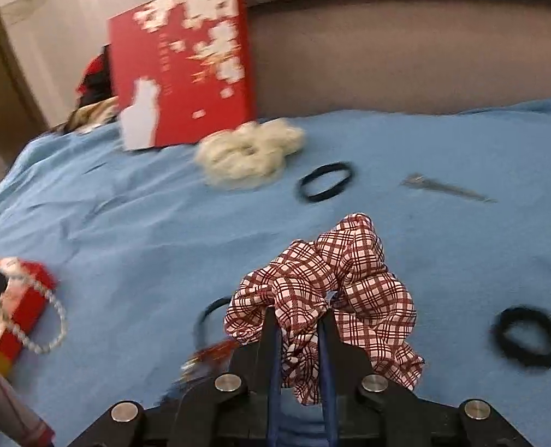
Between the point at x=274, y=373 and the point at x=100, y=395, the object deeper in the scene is the point at x=100, y=395.
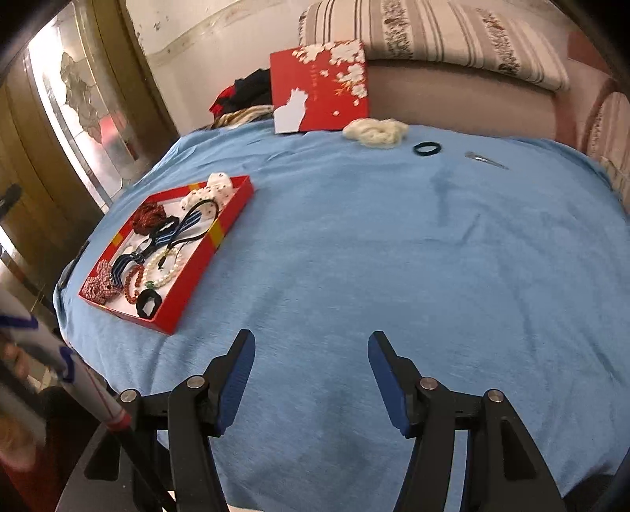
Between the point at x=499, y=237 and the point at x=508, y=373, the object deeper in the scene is the point at x=499, y=237.
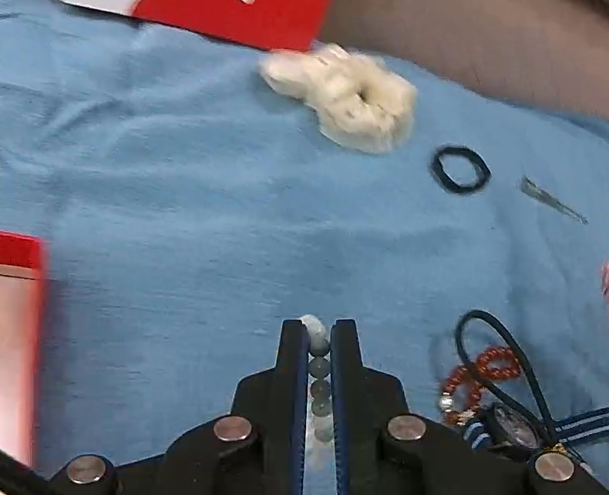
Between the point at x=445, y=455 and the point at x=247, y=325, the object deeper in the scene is the point at x=247, y=325.
